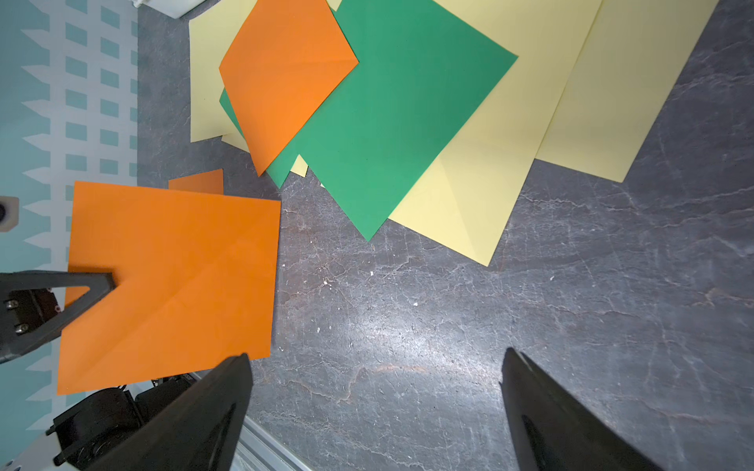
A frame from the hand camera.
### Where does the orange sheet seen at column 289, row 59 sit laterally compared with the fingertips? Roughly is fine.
0.10 m to the left.

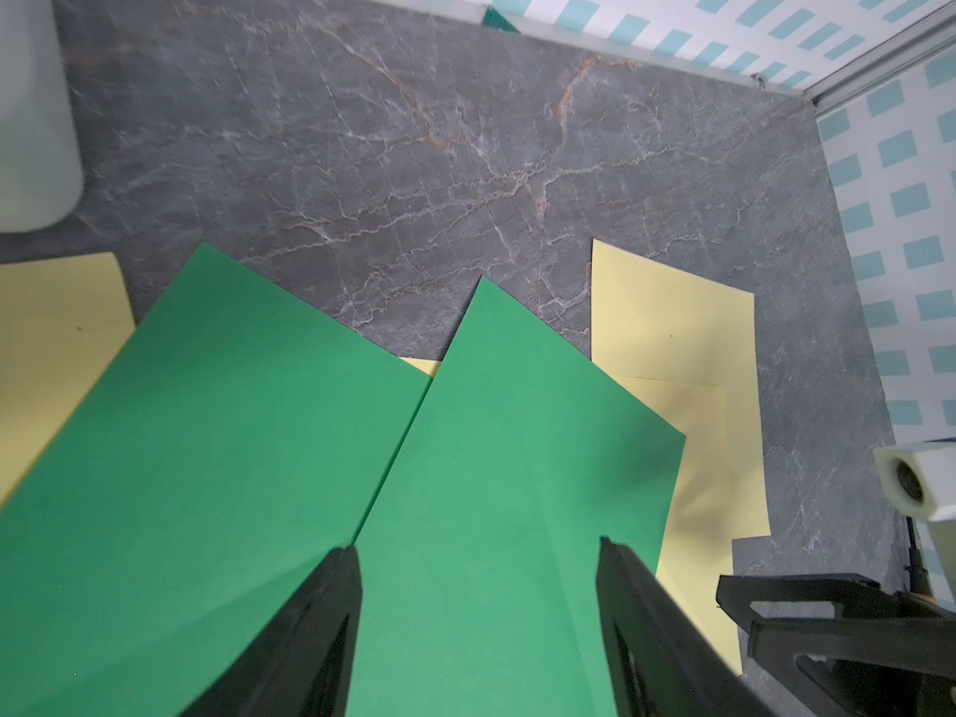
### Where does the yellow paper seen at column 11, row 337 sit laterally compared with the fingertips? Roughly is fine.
0.16 m to the left.

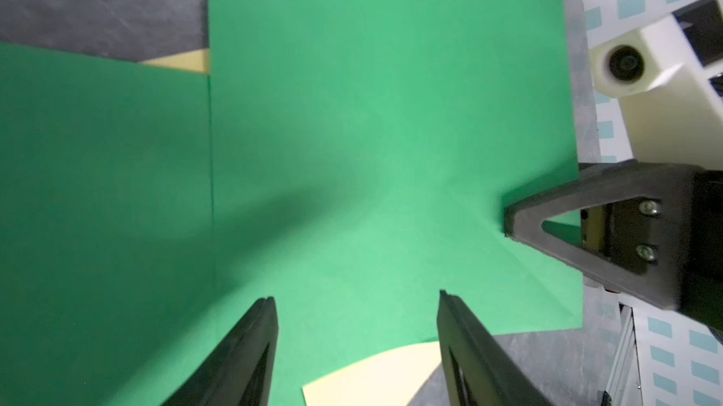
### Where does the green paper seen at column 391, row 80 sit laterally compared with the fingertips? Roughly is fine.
0.02 m to the right.

